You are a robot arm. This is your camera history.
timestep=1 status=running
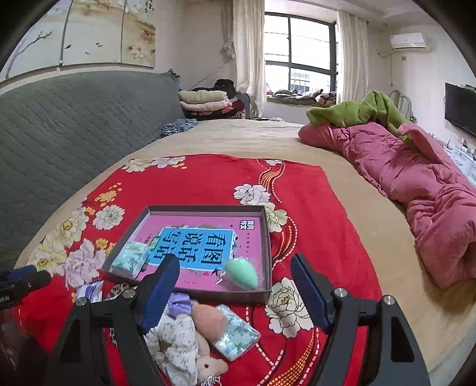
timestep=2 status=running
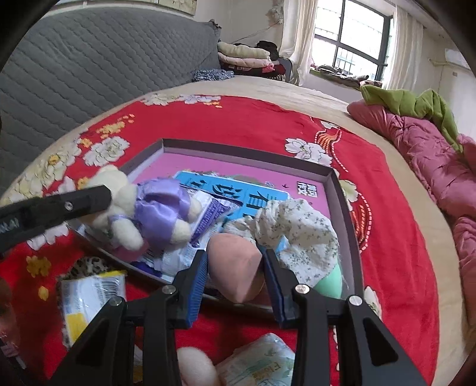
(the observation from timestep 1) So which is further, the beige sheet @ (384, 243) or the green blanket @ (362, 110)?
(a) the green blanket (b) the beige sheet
(a) the green blanket
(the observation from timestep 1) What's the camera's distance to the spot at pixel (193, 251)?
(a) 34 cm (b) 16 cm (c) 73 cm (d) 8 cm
(a) 34 cm
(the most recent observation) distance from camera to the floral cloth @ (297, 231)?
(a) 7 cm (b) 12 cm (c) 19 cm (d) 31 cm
(b) 12 cm
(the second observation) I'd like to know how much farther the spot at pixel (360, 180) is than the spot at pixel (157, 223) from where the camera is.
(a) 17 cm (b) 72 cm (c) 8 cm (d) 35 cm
(a) 17 cm
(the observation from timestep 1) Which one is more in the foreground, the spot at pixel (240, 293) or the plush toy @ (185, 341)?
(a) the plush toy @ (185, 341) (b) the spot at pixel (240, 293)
(a) the plush toy @ (185, 341)
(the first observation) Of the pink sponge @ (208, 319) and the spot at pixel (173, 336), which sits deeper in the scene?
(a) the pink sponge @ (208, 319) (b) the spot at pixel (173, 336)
(a) the pink sponge @ (208, 319)
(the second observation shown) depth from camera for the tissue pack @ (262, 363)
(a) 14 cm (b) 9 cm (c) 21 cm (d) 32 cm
(b) 9 cm
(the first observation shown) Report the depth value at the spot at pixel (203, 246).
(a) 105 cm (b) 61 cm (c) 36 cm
(c) 36 cm
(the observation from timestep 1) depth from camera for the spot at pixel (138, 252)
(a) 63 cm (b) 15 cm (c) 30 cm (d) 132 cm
(c) 30 cm
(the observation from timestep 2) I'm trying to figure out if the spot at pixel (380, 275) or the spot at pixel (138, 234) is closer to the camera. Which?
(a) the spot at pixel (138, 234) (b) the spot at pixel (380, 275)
(a) the spot at pixel (138, 234)
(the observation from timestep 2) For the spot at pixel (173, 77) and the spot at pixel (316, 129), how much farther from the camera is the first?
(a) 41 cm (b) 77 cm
(a) 41 cm
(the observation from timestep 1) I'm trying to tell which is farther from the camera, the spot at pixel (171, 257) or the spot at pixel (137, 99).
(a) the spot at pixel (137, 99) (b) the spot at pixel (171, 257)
(a) the spot at pixel (137, 99)
